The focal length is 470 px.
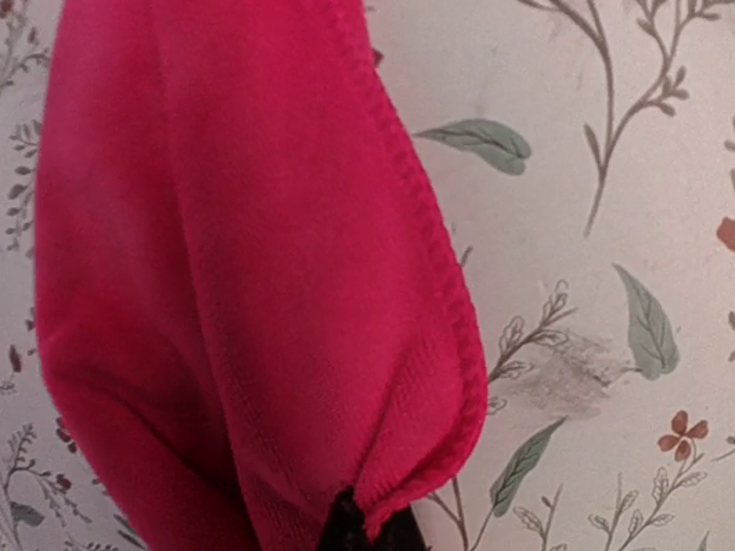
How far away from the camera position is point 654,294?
0.324 feet

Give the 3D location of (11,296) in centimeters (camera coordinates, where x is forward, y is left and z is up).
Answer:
(14.9, 13.9, -0.9)

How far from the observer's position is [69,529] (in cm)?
17.1

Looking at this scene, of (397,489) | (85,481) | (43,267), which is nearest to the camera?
(397,489)

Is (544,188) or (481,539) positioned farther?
(481,539)

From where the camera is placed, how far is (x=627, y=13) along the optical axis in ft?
0.288

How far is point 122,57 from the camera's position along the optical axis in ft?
0.342

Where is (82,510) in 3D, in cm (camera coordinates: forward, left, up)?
(16.3, 12.5, -10.3)

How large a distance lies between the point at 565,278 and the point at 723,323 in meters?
0.046

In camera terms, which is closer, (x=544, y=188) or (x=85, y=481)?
(x=544, y=188)

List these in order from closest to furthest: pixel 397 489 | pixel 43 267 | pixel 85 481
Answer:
1. pixel 397 489
2. pixel 43 267
3. pixel 85 481

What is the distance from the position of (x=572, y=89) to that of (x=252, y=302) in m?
0.086

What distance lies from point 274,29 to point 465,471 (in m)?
0.120

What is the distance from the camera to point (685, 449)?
4.04 inches

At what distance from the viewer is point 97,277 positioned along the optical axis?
0.112 metres

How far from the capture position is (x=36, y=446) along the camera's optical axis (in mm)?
163

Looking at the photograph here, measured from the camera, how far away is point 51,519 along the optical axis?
17.3cm

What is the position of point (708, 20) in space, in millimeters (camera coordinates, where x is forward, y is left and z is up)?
(82, -83, 62)

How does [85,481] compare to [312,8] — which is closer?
[312,8]

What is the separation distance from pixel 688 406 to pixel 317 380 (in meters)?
0.095

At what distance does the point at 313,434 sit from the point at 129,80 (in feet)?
0.322

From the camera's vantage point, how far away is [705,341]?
9.7cm

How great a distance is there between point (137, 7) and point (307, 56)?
0.053 meters
